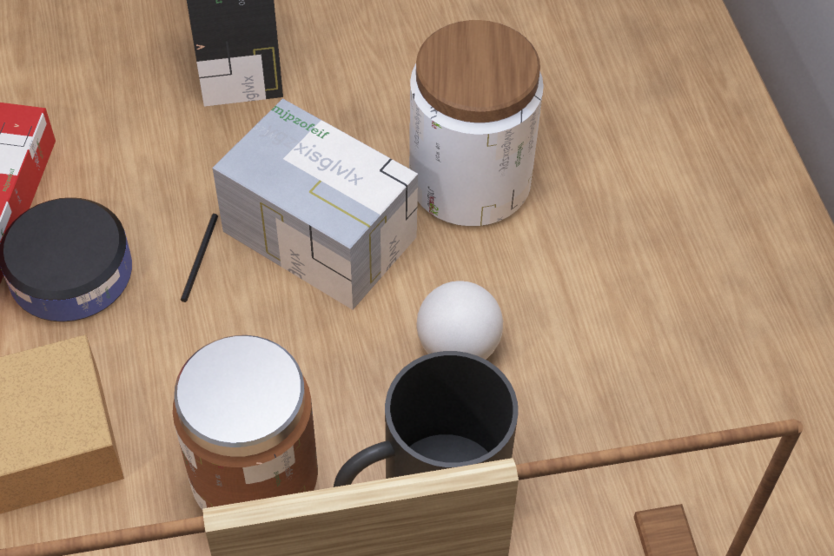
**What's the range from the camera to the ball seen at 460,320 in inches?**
35.4

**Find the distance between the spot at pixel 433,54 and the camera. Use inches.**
36.7

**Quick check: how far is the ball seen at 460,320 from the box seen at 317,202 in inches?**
4.8

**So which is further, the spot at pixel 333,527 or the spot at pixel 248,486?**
spot at pixel 248,486

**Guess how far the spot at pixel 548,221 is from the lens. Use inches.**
39.9

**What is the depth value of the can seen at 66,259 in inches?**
37.2

